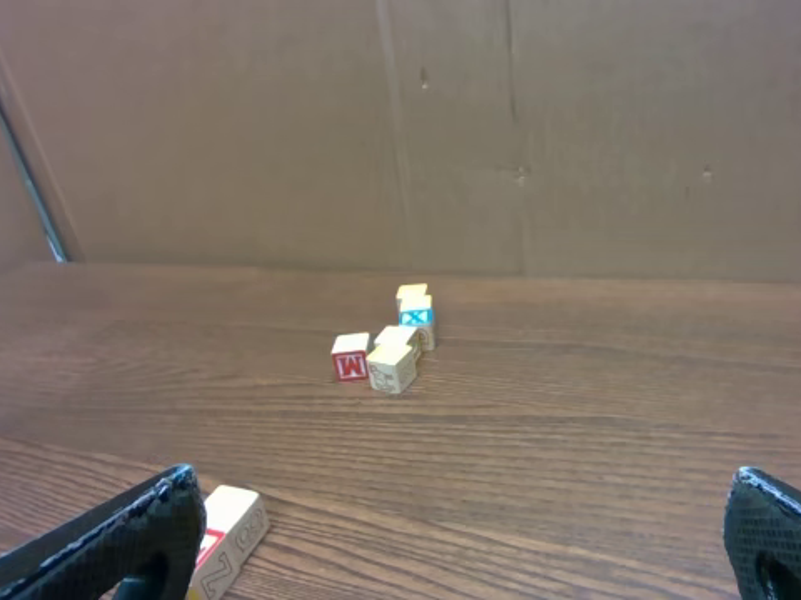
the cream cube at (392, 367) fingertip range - 35.2 cm.
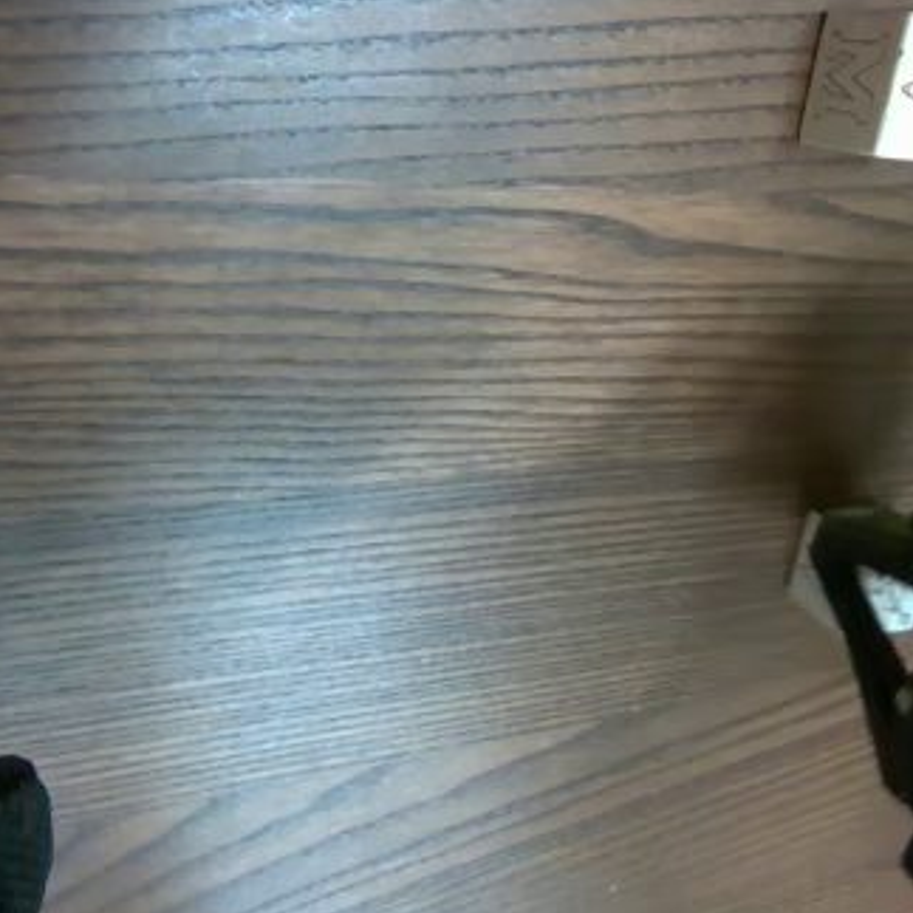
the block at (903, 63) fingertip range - 18.4 cm.
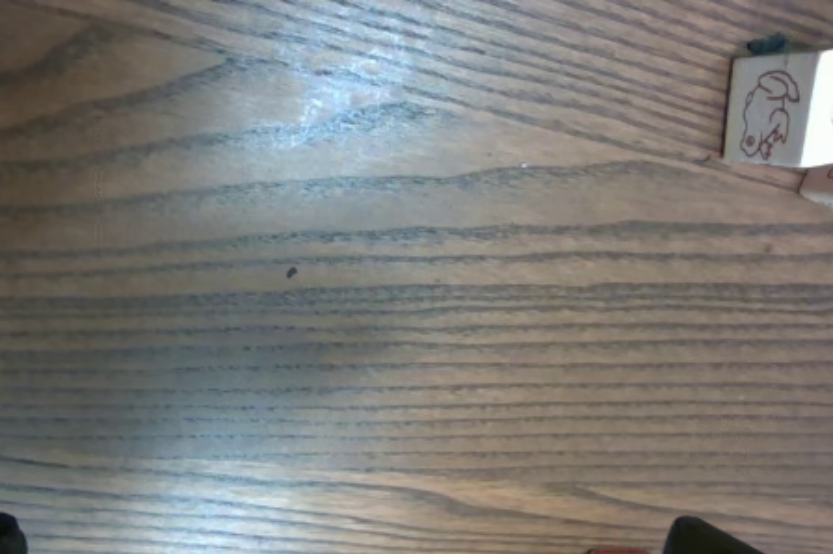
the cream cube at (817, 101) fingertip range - 17.6 cm.
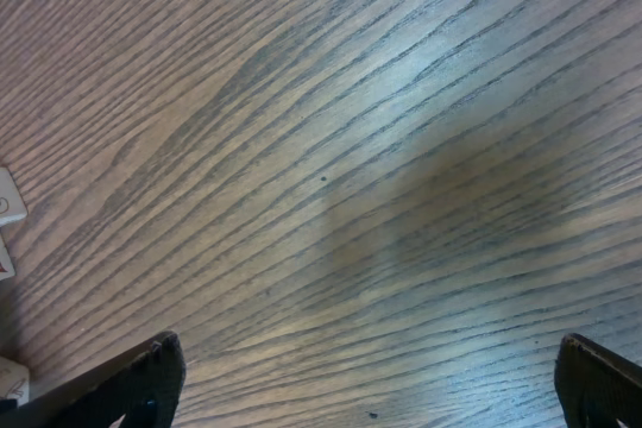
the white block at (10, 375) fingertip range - 27.8 cm.
